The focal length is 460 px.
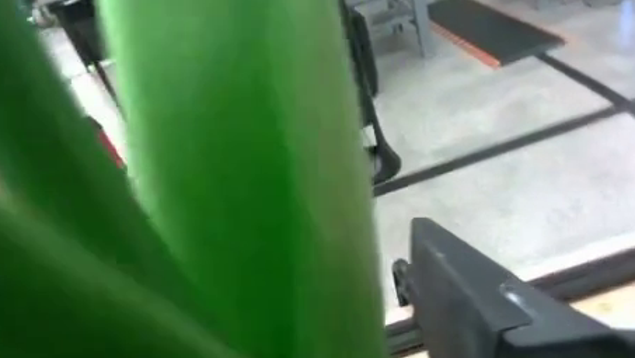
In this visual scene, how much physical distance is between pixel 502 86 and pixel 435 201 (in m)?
0.95

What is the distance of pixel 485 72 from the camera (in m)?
2.51

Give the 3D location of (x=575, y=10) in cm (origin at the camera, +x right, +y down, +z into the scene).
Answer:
(169.4, -110.4, 282.5)

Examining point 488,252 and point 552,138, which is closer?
point 488,252

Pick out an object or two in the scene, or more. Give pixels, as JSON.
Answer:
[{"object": "broad green leaf", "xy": [216, 143]}]

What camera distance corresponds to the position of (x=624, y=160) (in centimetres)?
164.8

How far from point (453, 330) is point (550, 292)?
32.7 cm

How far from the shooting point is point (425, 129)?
7.306 ft

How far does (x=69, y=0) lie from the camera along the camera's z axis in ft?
8.16

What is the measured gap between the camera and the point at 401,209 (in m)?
1.81

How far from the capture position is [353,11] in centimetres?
256.9

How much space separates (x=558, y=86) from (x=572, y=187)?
0.79 meters

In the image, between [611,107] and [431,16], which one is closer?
[611,107]

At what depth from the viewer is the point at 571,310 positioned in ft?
0.20

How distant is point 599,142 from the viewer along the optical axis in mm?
1769

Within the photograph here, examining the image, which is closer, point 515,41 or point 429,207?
point 429,207

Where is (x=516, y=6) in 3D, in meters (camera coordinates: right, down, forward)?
(1.440, -1.246, 3.142)
